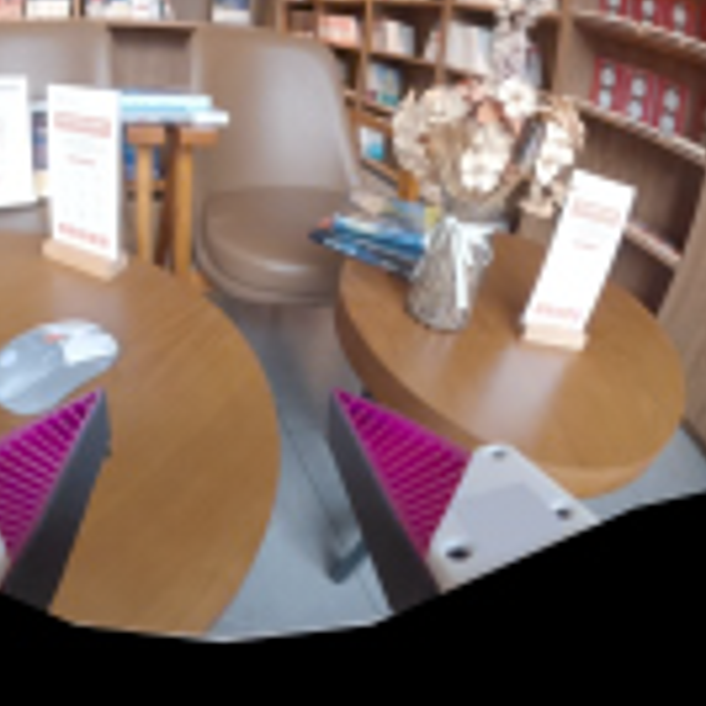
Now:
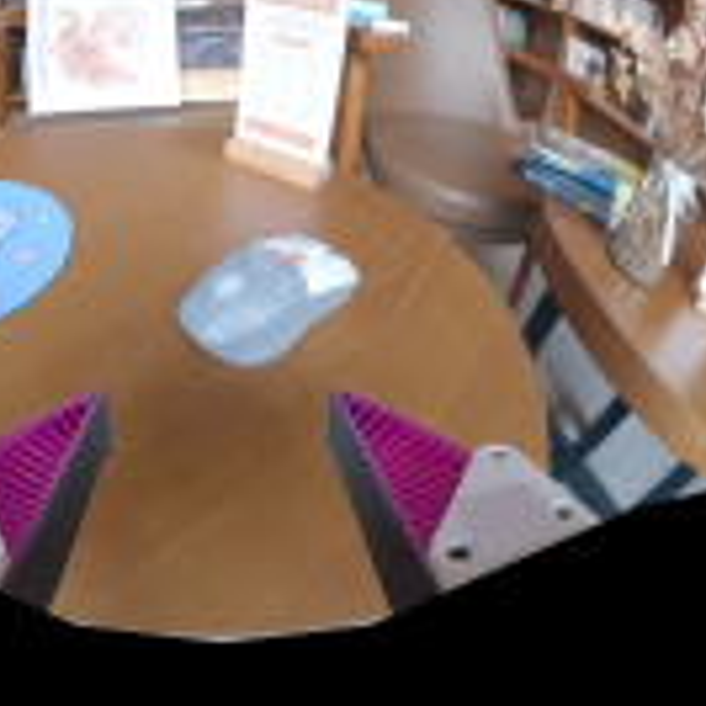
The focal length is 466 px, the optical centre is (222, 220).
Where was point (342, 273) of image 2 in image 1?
[101, 347]
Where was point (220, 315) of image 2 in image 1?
[4, 379]
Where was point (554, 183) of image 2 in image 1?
[355, 246]
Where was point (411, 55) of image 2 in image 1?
[253, 134]
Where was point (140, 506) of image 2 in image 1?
out of view
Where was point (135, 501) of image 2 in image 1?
out of view
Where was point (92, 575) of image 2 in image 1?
out of view
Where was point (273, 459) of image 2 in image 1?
hidden
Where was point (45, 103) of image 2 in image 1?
out of view
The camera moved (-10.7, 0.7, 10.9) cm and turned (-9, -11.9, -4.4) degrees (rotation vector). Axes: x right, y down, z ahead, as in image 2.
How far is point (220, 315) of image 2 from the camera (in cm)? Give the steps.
Match in image 1: (4, 379)
Lens distortion: too large to triangulate
Estimated depth ≈ 26.3 cm
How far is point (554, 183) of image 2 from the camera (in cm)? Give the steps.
Match in image 1: (355, 246)
Lens distortion: too large to triangulate
Estimated depth ≈ 47.7 cm
